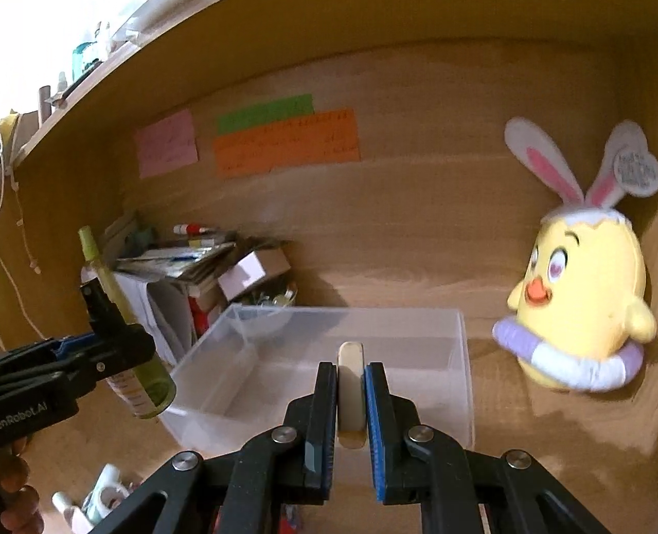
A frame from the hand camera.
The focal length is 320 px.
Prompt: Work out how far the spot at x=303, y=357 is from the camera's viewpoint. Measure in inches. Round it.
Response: Roughly 14 inches

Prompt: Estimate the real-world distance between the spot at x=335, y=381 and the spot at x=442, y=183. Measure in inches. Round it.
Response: Roughly 12 inches

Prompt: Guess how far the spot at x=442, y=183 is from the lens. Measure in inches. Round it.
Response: Roughly 13 inches

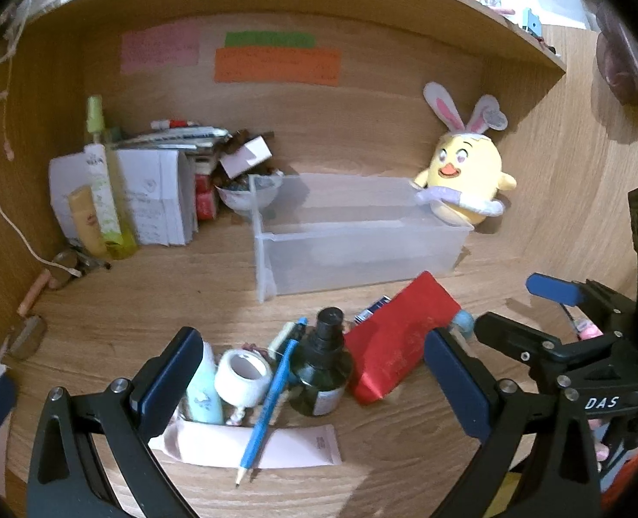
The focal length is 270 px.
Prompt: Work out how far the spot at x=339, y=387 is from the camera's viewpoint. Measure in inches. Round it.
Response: Roughly 6 inches

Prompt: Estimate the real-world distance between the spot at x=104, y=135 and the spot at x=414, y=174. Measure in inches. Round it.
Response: Roughly 22 inches

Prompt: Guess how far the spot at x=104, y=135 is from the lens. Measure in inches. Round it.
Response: Roughly 8 inches

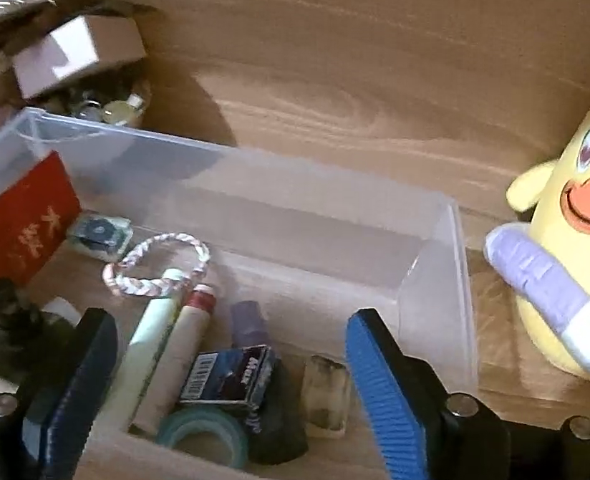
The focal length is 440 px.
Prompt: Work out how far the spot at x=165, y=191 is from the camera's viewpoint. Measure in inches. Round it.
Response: Roughly 10 inches

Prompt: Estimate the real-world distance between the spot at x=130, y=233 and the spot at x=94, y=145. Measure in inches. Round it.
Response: Roughly 2 inches

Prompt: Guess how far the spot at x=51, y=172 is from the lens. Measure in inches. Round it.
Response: Roughly 9 inches

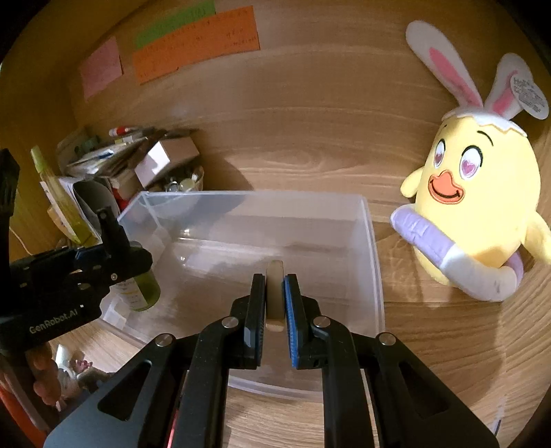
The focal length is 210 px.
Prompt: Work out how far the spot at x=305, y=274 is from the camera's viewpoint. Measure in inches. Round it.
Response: Roughly 8 inches

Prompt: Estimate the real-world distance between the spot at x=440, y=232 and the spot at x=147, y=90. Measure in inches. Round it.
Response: Roughly 16 inches

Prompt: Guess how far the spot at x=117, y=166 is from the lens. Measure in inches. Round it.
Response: Roughly 9 inches

